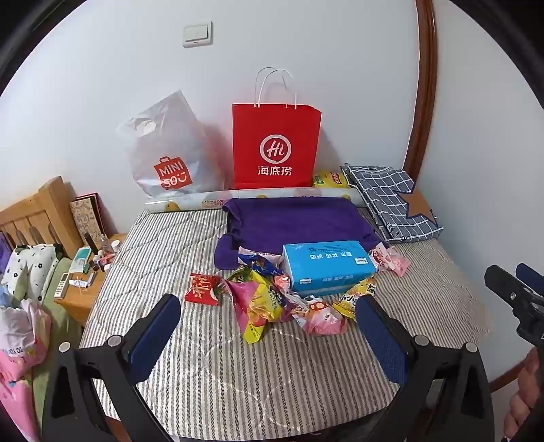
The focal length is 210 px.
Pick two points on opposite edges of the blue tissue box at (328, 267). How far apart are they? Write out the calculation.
Real size: about 9.3 cm
Endpoints: (327, 242), (330, 294)
Apparent size = sqrt((330 - 327)^2 + (294 - 242)^2) = 52 px
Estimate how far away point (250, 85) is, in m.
0.49
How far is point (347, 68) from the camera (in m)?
0.47
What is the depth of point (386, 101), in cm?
53.8
